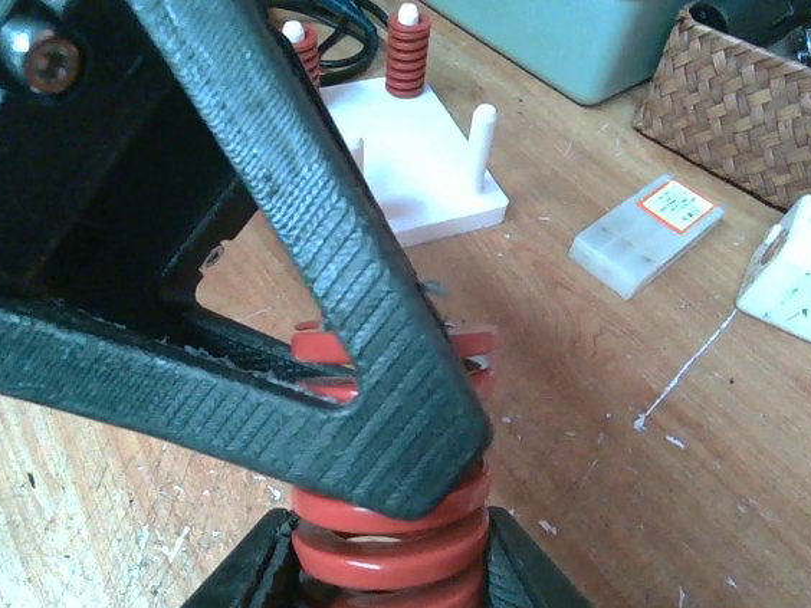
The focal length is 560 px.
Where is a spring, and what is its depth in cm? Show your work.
Pixel: (409, 28)
Endpoints: (387, 49), (427, 51)
Size in pixels = √((427 - 387)² + (51 - 49)²) = 40 px
Actual size ≈ 2.8 cm
Distance from the camera = focal length × actual size / size in pixels = 560 × 2.8 / 40 = 39.2 cm
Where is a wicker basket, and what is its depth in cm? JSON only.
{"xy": [754, 115], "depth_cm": 35.3}
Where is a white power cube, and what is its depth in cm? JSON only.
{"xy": [795, 288], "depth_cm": 29.7}
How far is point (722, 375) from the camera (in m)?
0.307
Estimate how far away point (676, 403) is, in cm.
29.7
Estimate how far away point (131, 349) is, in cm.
6.0
